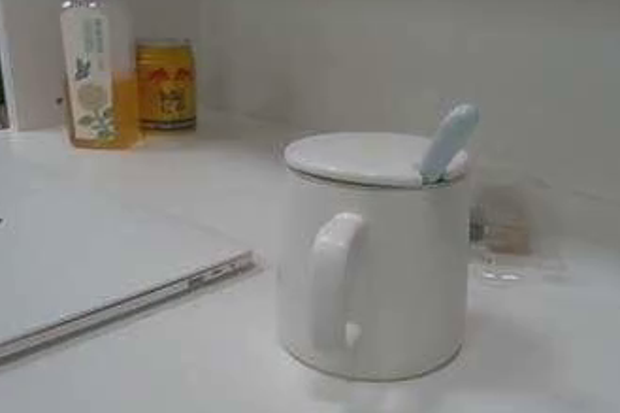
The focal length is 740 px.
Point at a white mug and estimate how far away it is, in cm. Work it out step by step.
Pixel: (375, 240)
Endpoints: (282, 251), (468, 261)
Apparent size = sqrt((468 - 282)^2 + (261 - 251)^2) = 186 px
True size: about 8.4 cm
Distance = focal length * true size / apparent size = 740 * 8.4 / 186 = 33.4 cm
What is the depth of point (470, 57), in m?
0.642
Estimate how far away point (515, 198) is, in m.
0.552
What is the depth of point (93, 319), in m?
0.366
